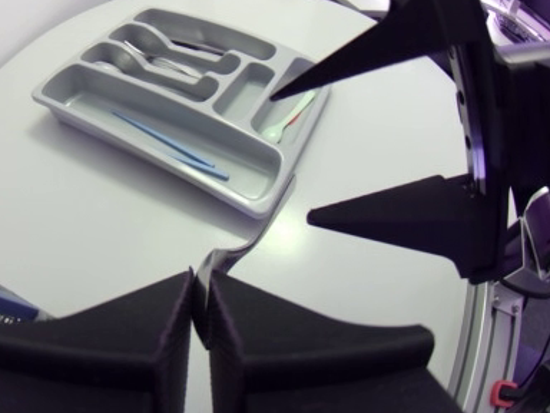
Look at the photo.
<question>Is point (x=119, y=152) further back in the scene than point (x=146, y=35)?</question>
<answer>no</answer>
<question>Is point (x=396, y=98) further back in the scene than point (x=115, y=88)?</question>
<answer>yes</answer>
<question>Is point (x=27, y=244) further back in the scene than point (x=17, y=23)?</question>
<answer>no</answer>
<question>depth of point (x=75, y=86)</question>
<answer>~39.6 cm</answer>
